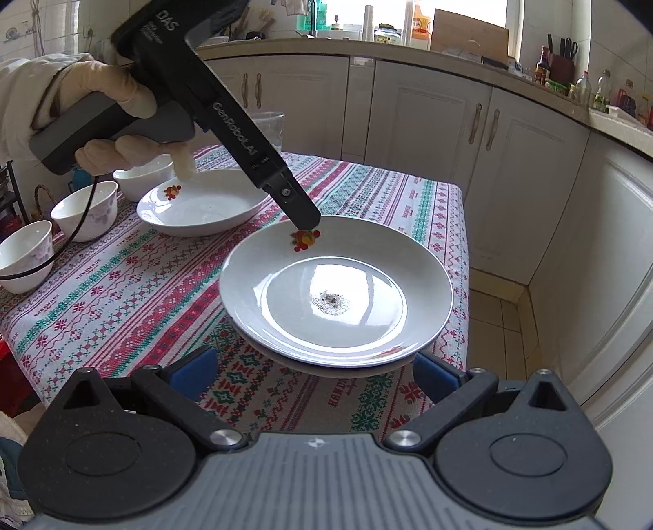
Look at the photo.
> How far into the scene is the surface at 356,493, counting from the camera?
It's roughly 1.5 inches from the lens.
> Taking the surface at 518,493 as the closer one, how much farther is the surface at 132,57?
Something like 3.0 inches.
> The surface at 174,239 is how far from the camera?
It's about 13.3 inches away.
> Answer this for the image: the surface at 260,54 closer to the camera than the surface at 318,231? (yes/no)
No.
> If I'm looking through this camera, how far away is the surface at 140,248?
12.7 inches from the camera.
> Measure how far the surface at 356,493 and the surface at 140,248 are from each other.
Approximately 14.5 inches.
